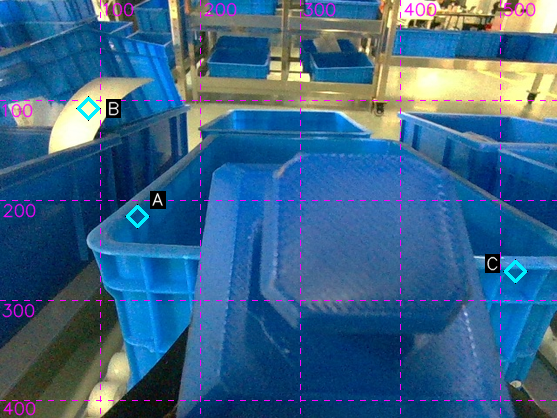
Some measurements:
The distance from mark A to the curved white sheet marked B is 14 inches.
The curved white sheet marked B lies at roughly 21 inches from the camera.
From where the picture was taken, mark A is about 10 inches away.
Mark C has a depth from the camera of 8 inches.
